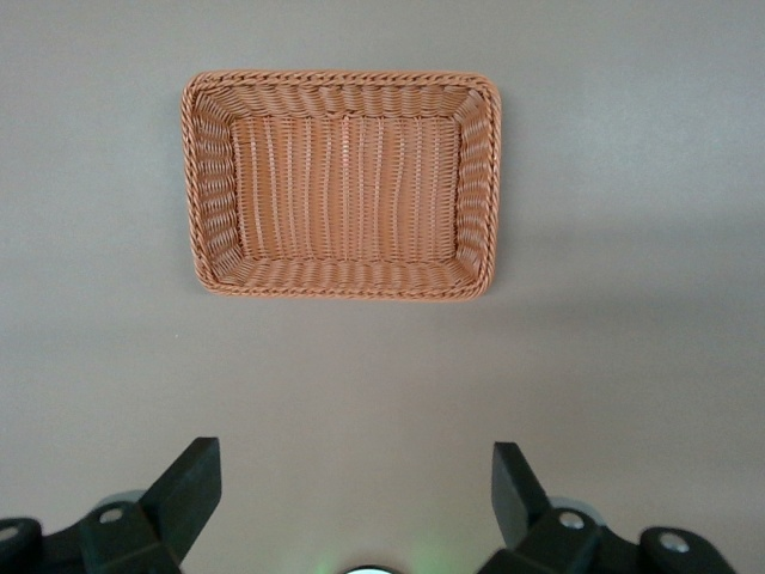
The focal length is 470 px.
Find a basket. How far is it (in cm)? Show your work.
Pixel: (338, 184)
Edge pixels: (187, 183), (498, 186)
Apparent size = √((498 − 187)² + (186 − 183)²) = 311 px
Actual size ≈ 34.3 cm
Depth = focal length × actual size ÷ apparent size = 470 × 34.3 ÷ 311 = 51.8 cm
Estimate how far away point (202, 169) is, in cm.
52.5
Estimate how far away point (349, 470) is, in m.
0.65
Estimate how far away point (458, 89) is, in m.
0.49
